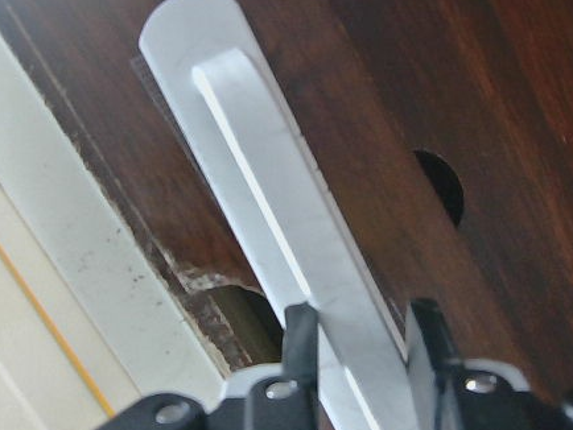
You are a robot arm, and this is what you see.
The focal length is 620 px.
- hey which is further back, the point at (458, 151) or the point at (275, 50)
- The point at (458, 151).
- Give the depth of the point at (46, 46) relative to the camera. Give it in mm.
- 172 millimeters.
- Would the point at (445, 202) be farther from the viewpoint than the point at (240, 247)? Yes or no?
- Yes.
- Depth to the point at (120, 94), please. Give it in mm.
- 175 millimeters.
